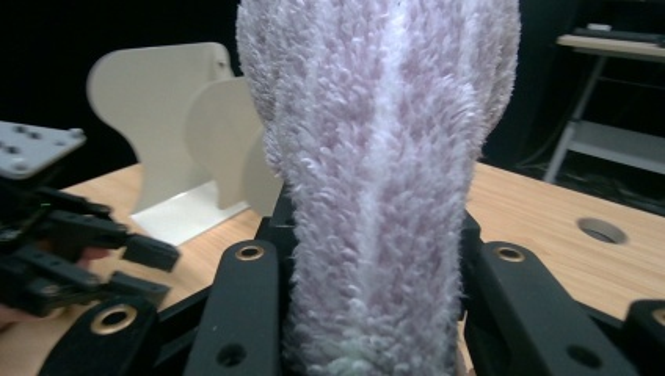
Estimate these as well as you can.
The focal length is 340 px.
Prompt: how far point (466, 296) from point (406, 99)
Answer in centimeters.
Response: About 4.7 centimetres.

Prompt: If you stretched a string from point (312, 39) straight to point (513, 234), how long would it be, in centimeters?
Response: About 38.2 centimetres.

Prompt: Identify whichever of point (204, 99) and point (406, 99) lies farther from the camera.
Response: Point (204, 99).

Prompt: Measure how much further back point (513, 234) is relative to point (450, 201). Answer in centimeters.
Response: About 31.2 centimetres.

